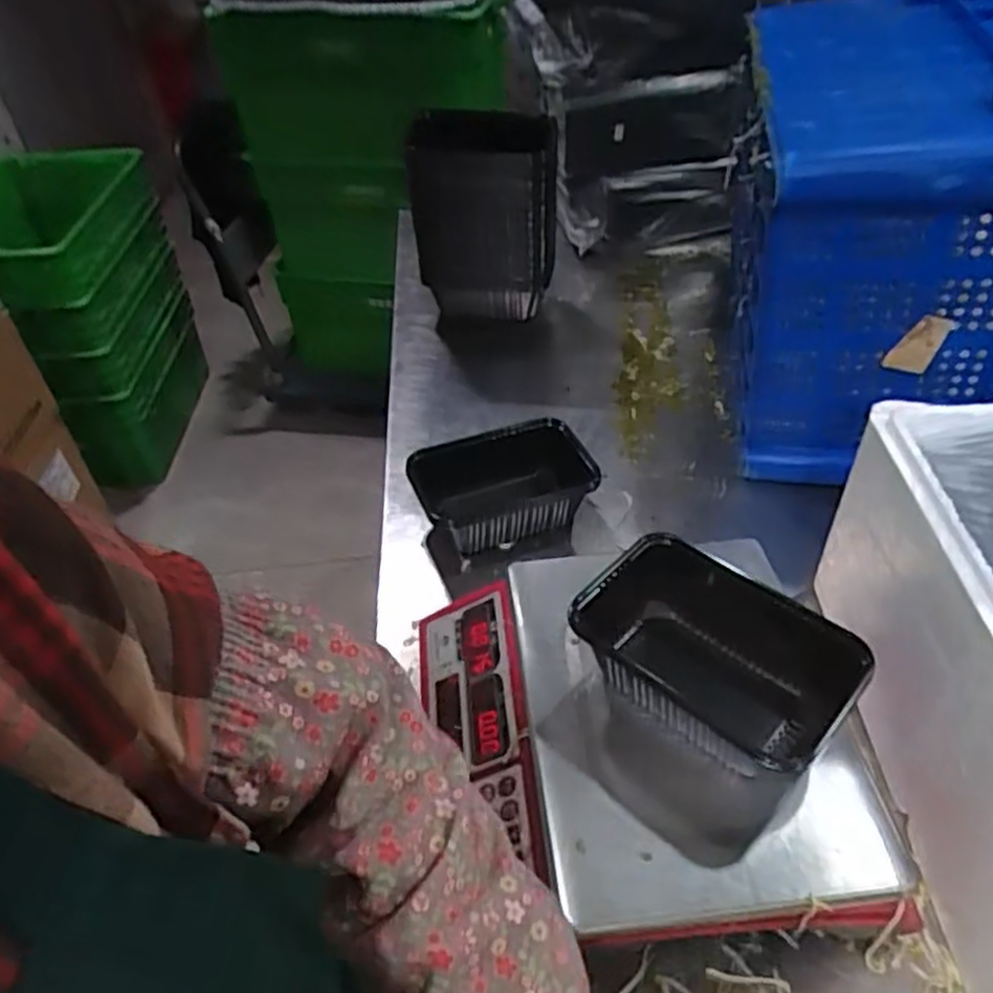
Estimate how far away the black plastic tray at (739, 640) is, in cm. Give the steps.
Edges: (594, 578), (834, 730)
Real size ≈ 20.1 cm
Size in the image = √((834 - 594)² + (730 - 578)²) = 284 px
Focal length ≈ 790 px
Distance from the camera = focal length × real size / size in the image = 790 × 20.1 / 284 = 55.9 cm
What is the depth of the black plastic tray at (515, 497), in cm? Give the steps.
Edges: (427, 519), (601, 471)
Real size ≈ 19.2 cm
Size in the image = √((601 - 427)² + (519 - 471)²) = 180 px
Distance from the camera = focal length × real size / size in the image = 790 × 19.2 / 180 = 84.3 cm
